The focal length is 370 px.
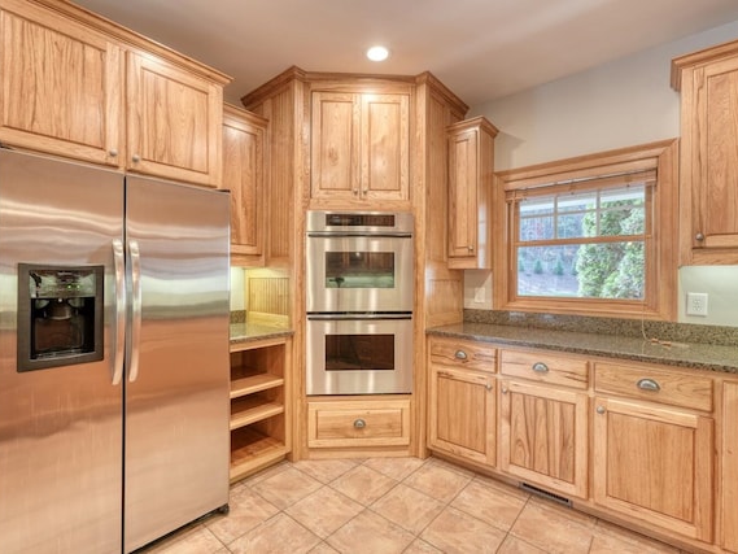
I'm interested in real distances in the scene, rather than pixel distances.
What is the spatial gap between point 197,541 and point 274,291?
57.9 inches

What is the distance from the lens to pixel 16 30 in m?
1.37

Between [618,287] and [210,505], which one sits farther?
[618,287]

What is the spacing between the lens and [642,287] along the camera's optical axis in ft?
7.66

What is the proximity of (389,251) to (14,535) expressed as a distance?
216cm

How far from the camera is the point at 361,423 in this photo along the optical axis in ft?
8.14

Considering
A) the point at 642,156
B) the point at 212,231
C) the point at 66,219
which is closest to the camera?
the point at 66,219

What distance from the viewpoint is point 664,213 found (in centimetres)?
223

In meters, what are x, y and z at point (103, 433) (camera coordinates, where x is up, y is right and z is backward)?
(-0.65, -1.10, -1.50)

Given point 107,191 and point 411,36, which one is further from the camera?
point 411,36

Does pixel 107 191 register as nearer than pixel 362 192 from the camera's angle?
Yes

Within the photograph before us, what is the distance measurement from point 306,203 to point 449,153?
1.12 meters

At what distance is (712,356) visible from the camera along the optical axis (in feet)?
5.79

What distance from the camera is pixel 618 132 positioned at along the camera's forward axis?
2.37 m

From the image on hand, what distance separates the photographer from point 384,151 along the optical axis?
2.53 metres

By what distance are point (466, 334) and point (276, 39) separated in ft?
6.87

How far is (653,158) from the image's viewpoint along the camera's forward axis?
225cm

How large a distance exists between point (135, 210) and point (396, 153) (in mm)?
1629

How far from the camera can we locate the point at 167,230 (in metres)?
1.69

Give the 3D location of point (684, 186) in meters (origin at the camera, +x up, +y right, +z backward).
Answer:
(0.46, 1.59, -1.90)

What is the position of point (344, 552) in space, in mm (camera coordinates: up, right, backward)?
(-1260, -114, -1689)

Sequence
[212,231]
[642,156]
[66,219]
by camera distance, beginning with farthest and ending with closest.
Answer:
[642,156], [212,231], [66,219]

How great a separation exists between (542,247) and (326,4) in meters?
2.06
